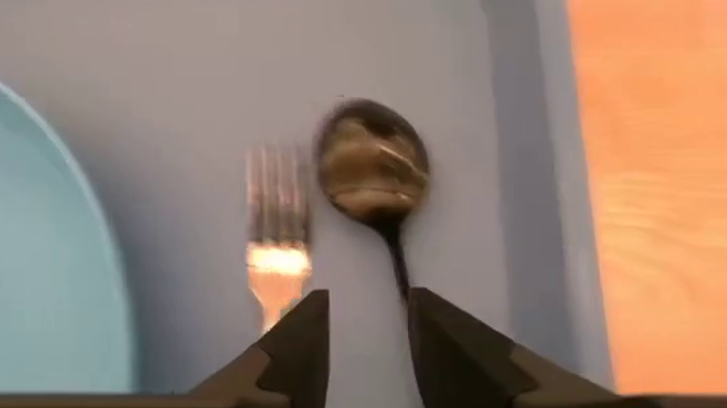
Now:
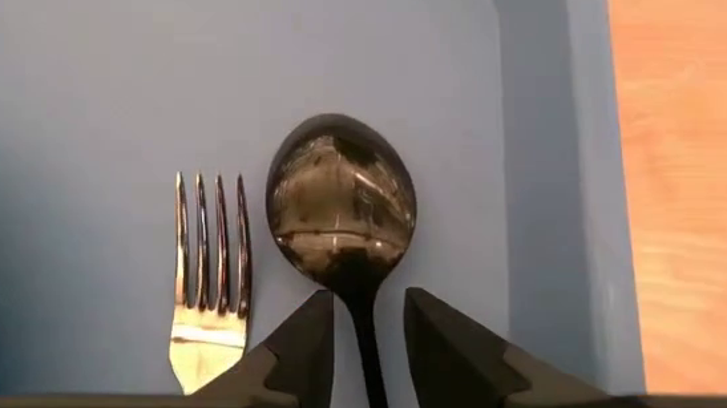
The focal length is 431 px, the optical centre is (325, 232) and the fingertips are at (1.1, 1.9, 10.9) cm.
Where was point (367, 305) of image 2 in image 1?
[395, 234]
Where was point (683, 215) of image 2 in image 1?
[633, 159]
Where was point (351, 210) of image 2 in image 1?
[379, 173]
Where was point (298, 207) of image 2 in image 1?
[339, 173]
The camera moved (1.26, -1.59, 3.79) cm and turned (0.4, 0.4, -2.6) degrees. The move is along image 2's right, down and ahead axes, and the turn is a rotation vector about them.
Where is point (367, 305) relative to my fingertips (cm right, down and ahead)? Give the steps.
In image 1: (395, 234)
Lens distortion: small
Without the rotation = (395, 234) rotated by (-0.4, -0.4, 2.6) degrees = (392, 240)
Shift in y = 240 - 305 = -65 px
Pixels from centre = 240 - 232 = 8 px
Depth = (focal length * move down - pixels from centre * move ahead) / shift = (431 * (-1.59) - 8 * 3.79) / (-65) = (-685.29 - 30.32) / (-65) = -715.61 / (-65) = 11.0 cm
Right of the camera = (x - centre x) * depth / focal length = (367 - 325) * 11.0 / 431 = 1.1 cm
Down from the camera = (y - centre y) * depth / focal length = (305 - 232) * 11.0 / 431 = 1.9 cm
From the fingertips = (right, down, depth) - fingertips = (1.1, 1.9, 11.0) - (1.1, 1.9, 10.9) = (0.0, 0.0, 0.1) cm
Would the fingertips close on that exact spot? yes
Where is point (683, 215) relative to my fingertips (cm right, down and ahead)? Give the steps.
In image 1: (633, 159)
Lens distortion: small
Without the rotation = (633, 159) rotated by (-0.4, -0.4, 2.6) degrees = (631, 176)
Shift in x = 631 - 683 = -52 px
Pixels from centre = 631 - 325 = 306 px
Depth = (focal length * move right - pixels from centre * move ahead) / shift = (431 * 1.26 - 306 * 3.79) / (-52) = (543.06 - 1159.74) / (-52) = -616.68 / (-52) = 11.9 cm
Right of the camera = (x - centre x) * depth / focal length = (683 - 325) * 11.9 / 431 = 9.9 cm
Down from the camera = (y - centre y) * depth / focal length = (215 - 232) * 11.9 / 431 = -0.5 cm
From the fingertips = (right, down, depth) - fingertips = (9.9, -0.5, 11.9) - (1.1, 1.9, 10.9) = (8.8, -2.4, 1.0) cm
Would the fingertips close on that exact spot? no
